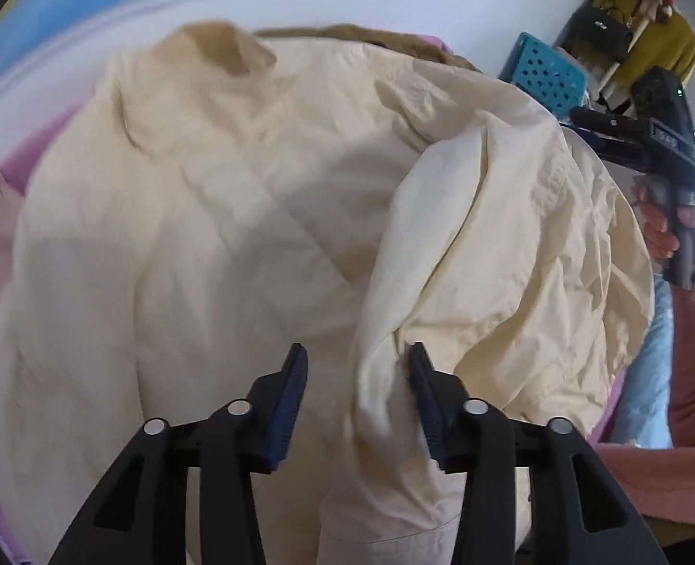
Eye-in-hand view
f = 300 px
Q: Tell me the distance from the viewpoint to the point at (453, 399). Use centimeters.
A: Somewhere near 7.7 cm.
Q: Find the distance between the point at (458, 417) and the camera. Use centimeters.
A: 7.0 cm, roughly.
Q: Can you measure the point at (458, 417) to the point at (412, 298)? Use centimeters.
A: Close to 4.9 cm.
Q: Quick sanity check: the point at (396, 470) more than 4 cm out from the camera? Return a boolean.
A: True
